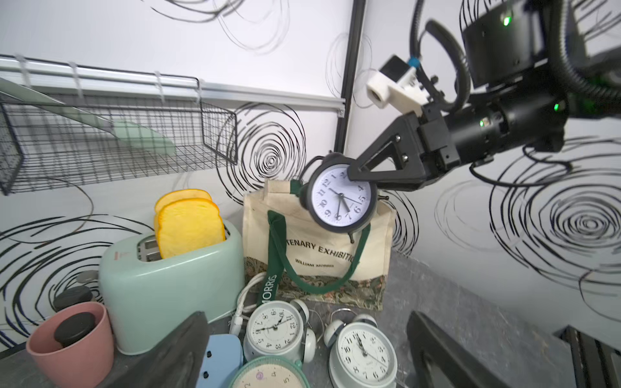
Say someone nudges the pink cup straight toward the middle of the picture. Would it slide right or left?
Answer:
Right
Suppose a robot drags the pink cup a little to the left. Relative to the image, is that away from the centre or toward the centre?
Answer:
Away from the centre
